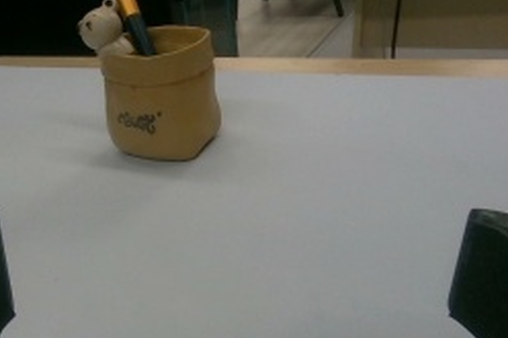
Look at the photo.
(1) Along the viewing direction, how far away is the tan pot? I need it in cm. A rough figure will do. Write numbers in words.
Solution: Thirty centimetres
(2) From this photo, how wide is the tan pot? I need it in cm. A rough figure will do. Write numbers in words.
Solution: Eight centimetres
